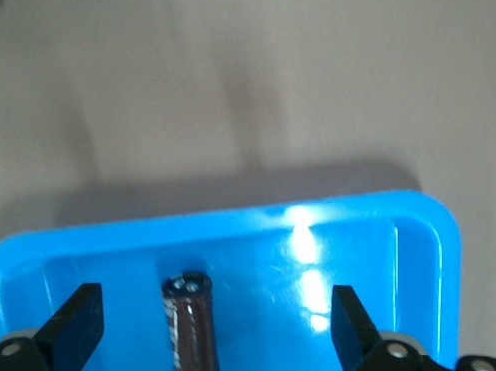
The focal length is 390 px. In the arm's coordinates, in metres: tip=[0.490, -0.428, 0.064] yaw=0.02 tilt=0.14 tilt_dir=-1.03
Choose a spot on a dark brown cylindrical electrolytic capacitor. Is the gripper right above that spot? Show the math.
Dark brown cylindrical electrolytic capacitor: pixel (185, 292)
Spot straight below the gripper: (216, 238)
Offset right in the picture ≈ -0.017 m
Offset up in the picture ≈ -0.023 m
Picture right, in the arm's axes = (cos(yaw), sin(yaw)) = (cos(0.02), sin(0.02)) = (1.000, 0.020)
Picture up, in the arm's axes = (-sin(yaw), cos(yaw)) = (-0.020, 1.000)
Move = offset right × picture right + offset up × picture up = -0.017 × (1.000, 0.020) + (-0.023) × (-0.020, 1.000) = (-0.017, -0.023) m
New position = tip + move = (0.490, -0.428) + (-0.017, -0.023) = (0.473, -0.451) m
Distance to move = √((-0.017)² + (-0.023)²) = 0.029 m
Lined up (within 0.02 m)? 0.029 ≥ 0.02, so no
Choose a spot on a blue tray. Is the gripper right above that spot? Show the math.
Blue tray: pixel (275, 260)
Spot straight below the gripper: (216, 238)
Offset right in the picture ≈ 0.036 m
Offset up in the picture ≈ -0.017 m
Picture right, in the arm's axes = (cos(yaw), sin(yaw)) = (cos(0.02), sin(0.02)) = (1.000, 0.020)
Picture up, in the arm's axes = (-sin(yaw), cos(yaw)) = (-0.020, 1.000)
Move = offset right × picture right + offset up × picture up = 0.036 × (1.000, 0.020) + (-0.017) × (-0.020, 1.000) = (0.036, -0.016) m
New position = tip + move = (0.490, -0.428) + (0.036, -0.016) = (0.526, -0.444) m
Distance to move = √(0.036² + (-0.016)²) = 0.039 m
Lined up (within 0.02 m)? 0.039 ≥ 0.02, so no
